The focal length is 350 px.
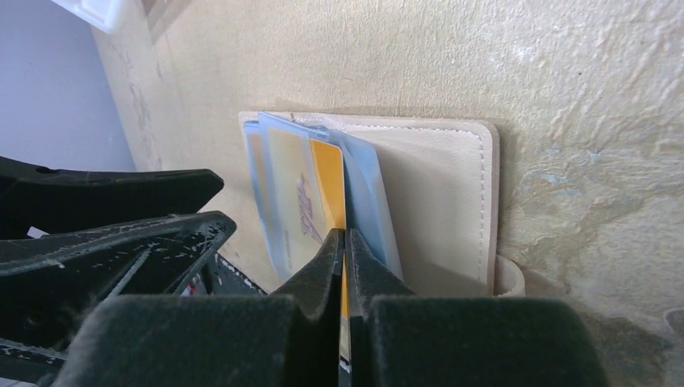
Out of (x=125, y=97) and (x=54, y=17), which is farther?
(x=54, y=17)

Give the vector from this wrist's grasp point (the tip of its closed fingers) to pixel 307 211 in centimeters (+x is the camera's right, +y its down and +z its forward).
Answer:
(-1.8, -0.9, 2.2)

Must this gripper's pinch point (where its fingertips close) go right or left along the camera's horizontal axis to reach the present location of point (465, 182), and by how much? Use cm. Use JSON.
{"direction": "right", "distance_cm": 3.7}

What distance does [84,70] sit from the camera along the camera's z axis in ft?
1.934

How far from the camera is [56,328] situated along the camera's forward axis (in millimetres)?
139

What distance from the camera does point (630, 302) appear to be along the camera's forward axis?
3.24 inches

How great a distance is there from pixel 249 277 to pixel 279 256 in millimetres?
97

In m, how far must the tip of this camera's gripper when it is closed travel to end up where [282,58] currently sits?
0.087

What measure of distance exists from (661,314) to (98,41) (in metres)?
0.690

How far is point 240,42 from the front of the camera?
18.9 centimetres

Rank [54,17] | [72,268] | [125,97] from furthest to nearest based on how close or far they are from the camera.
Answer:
[54,17]
[125,97]
[72,268]

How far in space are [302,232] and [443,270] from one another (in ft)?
0.275

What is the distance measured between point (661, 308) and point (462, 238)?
51 millimetres

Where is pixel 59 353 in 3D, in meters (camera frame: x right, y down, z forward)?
(-0.114, 0.061, 0.136)

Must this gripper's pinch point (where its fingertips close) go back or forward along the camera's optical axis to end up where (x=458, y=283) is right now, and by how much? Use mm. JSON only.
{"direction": "back", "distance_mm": 29}

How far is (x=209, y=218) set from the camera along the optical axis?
0.509ft

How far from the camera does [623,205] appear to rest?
0.254 feet

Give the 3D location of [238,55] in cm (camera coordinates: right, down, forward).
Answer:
(-6.2, -8.1, 19.5)

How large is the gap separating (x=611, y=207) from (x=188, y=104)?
0.296m

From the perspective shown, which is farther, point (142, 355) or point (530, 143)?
point (530, 143)

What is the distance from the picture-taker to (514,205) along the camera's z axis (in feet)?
0.319

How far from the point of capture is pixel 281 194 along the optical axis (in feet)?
0.627

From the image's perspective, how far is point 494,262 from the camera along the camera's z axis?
0.108 m

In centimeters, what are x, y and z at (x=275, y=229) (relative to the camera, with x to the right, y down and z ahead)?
(-4.5, 1.8, 21.5)

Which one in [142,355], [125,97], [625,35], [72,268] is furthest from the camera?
[125,97]

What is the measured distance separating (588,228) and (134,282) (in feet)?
0.548

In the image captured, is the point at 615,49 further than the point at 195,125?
No
